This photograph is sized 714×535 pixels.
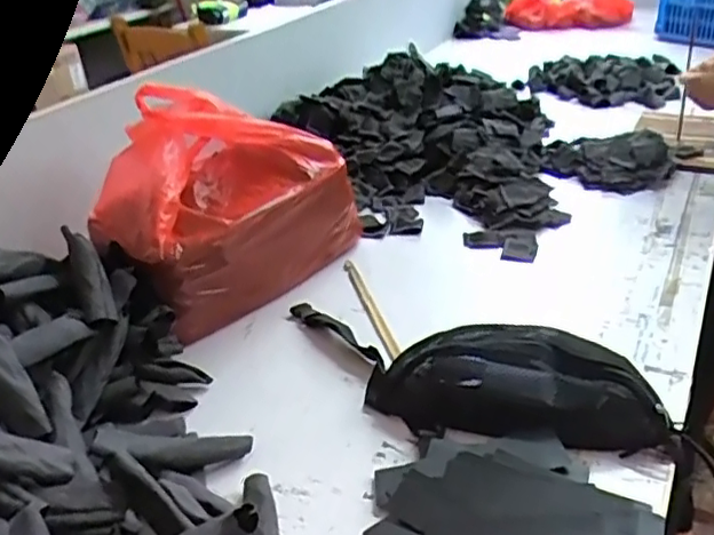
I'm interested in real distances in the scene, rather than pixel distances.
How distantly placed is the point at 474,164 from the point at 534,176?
0.12m

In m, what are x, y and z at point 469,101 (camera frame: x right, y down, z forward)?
(0.221, -0.326, 1.332)

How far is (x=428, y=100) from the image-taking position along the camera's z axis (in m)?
1.36

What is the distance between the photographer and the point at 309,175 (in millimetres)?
935

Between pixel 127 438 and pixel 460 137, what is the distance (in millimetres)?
830

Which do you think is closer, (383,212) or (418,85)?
(383,212)

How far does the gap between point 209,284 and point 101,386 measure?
175 millimetres

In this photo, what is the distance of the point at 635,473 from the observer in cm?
64.7

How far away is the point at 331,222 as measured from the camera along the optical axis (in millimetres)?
1007

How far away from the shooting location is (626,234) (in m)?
1.06

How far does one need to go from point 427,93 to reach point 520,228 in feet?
1.37

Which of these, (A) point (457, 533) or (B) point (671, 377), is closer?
(A) point (457, 533)

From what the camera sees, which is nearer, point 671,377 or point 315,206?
point 671,377

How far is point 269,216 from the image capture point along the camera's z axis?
871 millimetres

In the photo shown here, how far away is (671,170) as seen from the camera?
119.2 cm

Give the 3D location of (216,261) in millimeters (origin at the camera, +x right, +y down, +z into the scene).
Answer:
(-164, -7, 798)

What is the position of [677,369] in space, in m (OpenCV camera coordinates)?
(0.360, 0.115, 0.764)

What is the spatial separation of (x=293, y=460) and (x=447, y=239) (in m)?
0.50

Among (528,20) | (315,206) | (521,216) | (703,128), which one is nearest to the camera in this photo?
(315,206)

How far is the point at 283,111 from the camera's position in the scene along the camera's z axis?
138.2cm

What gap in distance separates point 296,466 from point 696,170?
3.043ft

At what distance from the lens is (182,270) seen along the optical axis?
2.612 feet

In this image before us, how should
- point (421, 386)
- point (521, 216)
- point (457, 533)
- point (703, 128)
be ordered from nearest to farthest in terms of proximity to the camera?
1. point (457, 533)
2. point (421, 386)
3. point (521, 216)
4. point (703, 128)
